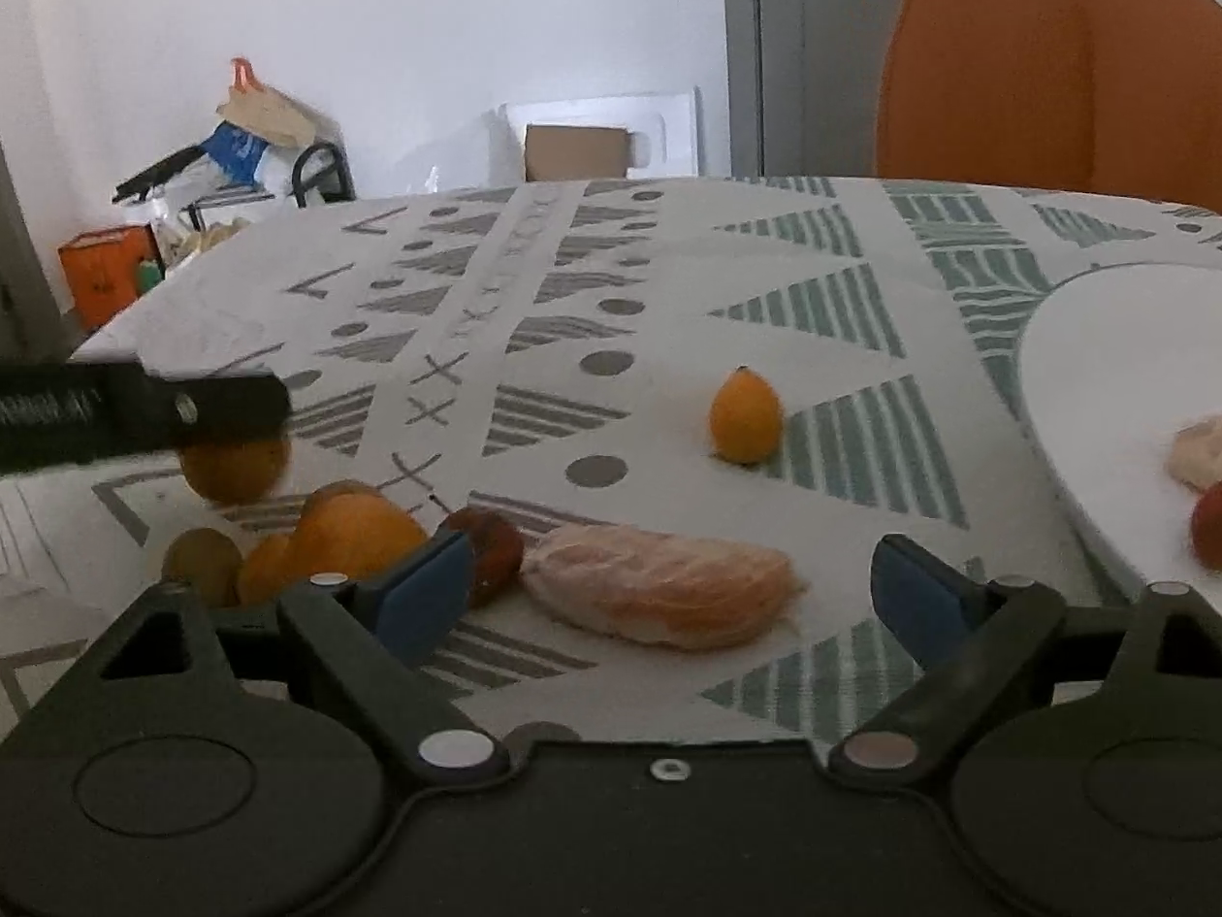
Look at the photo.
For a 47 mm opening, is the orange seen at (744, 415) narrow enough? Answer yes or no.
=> Yes.
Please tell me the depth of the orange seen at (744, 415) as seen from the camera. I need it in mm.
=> Depth: 217 mm.
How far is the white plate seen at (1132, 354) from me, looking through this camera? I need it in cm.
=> 21.7 cm, roughly.
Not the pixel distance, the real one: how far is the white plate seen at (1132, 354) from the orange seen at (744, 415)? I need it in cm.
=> roughly 14.0 cm
